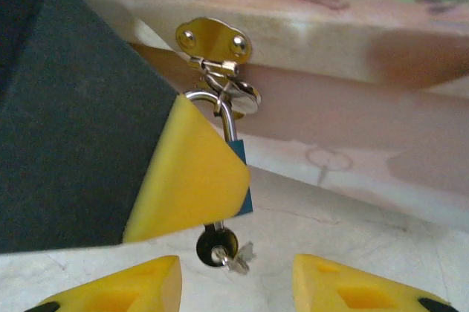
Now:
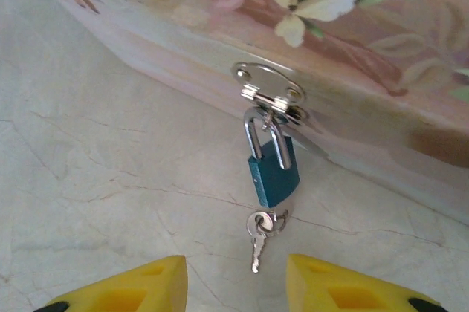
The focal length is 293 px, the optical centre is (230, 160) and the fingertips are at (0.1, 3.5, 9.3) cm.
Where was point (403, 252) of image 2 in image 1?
[375, 236]
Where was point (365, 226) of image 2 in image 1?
[343, 216]
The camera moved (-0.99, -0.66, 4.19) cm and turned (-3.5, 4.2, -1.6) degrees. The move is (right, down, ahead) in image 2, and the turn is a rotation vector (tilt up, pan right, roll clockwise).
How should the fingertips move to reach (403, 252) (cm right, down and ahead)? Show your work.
Same point in image 1: (375, 236)
Lens distortion: small
Corrected for the turn = (375, 236) rotated by (3.5, -4.2, 1.6) degrees = (346, 219)
Parallax in x = 346 - 403 = -57 px
Pixels from centre = 346 - 230 = 116 px
Depth = (focal length * move right - pixels from centre * move ahead) / parallax = (293 * (-0.99) - 116 * 4.19) / (-57) = (-290.07 - 486.04) / (-57) = -776.11 / (-57) = 13.6 cm
Right of the camera = (x - centre x) * depth / focal length = (403 - 230) * 13.6 / 293 = 8.0 cm
Down from the camera = (y - centre y) * depth / focal length = (252 - 160) * 13.6 / 293 = 4.3 cm
From the fingertips = (right, down, depth) - fingertips = (8.0, 4.3, 13.6) - (0.1, 3.5, 9.3) = (7.9, 0.8, 4.3) cm
Between the fingers? no
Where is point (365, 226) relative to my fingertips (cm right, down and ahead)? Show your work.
Same point in image 1: (343, 216)
Lens distortion: small
Corrected for the turn = (343, 216) rotated by (3.5, -4.2, 1.6) degrees = (317, 199)
Parallax in x = 317 - 365 = -48 px
Pixels from centre = 317 - 230 = 87 px
Depth = (focal length * move right - pixels from centre * move ahead) / parallax = (293 * (-0.99) - 87 * 4.19) / (-48) = (-290.07 - 364.53) / (-48) = -654.6 / (-48) = 13.6 cm
Right of the camera = (x - centre x) * depth / focal length = (365 - 230) * 13.6 / 293 = 6.3 cm
Down from the camera = (y - centre y) * depth / focal length = (226 - 160) * 13.6 / 293 = 3.1 cm
From the fingertips = (right, down, depth) - fingertips = (6.3, 3.1, 13.6) - (0.1, 3.5, 9.3) = (6.2, -0.4, 4.3) cm
Between the fingers? no
